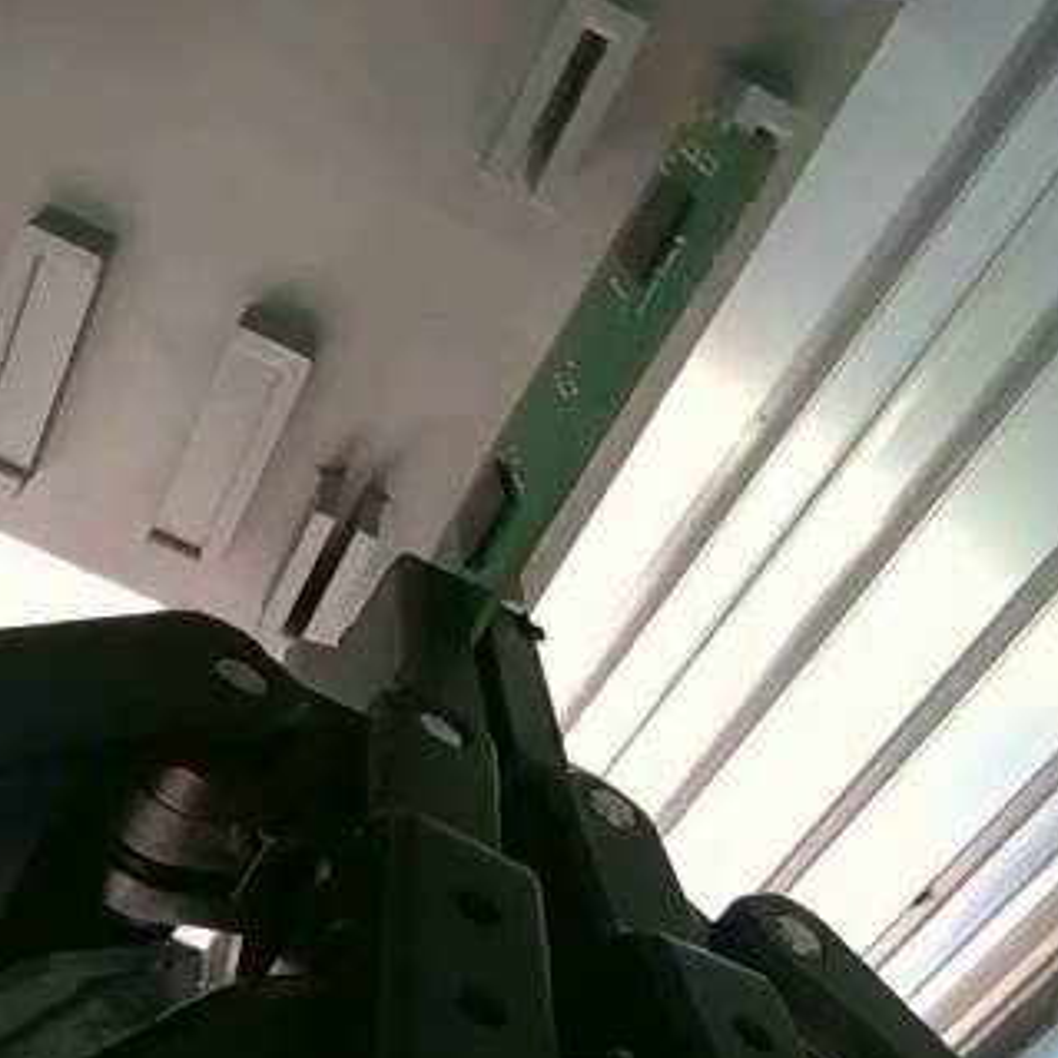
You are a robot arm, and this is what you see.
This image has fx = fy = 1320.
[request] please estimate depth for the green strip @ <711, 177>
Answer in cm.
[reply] 15.7 centimeters
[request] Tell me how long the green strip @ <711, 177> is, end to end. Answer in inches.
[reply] 2.4 inches
